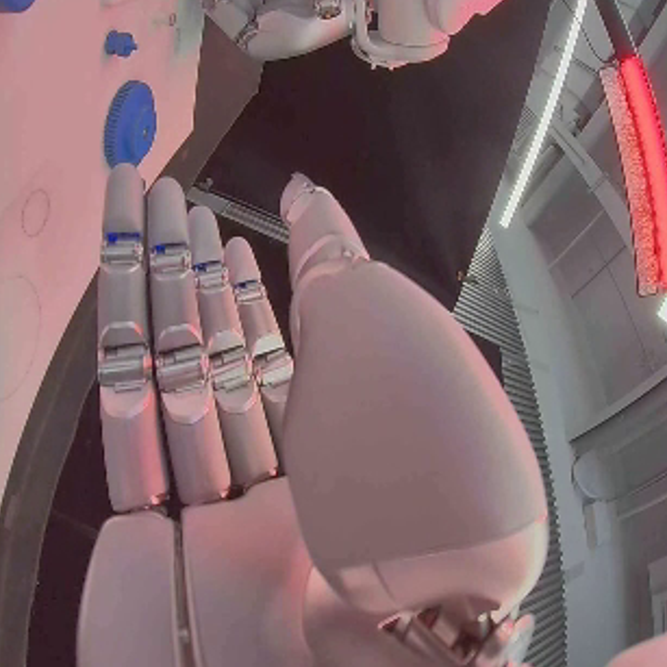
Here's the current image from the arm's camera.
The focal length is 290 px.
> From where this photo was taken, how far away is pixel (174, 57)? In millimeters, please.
214 mm
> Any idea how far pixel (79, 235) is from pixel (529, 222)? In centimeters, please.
351.7 cm
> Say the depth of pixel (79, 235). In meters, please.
0.172 m
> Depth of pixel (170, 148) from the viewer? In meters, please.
0.297 m
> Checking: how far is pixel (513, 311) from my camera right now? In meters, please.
1.693 m
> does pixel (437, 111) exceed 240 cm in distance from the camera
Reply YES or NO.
NO
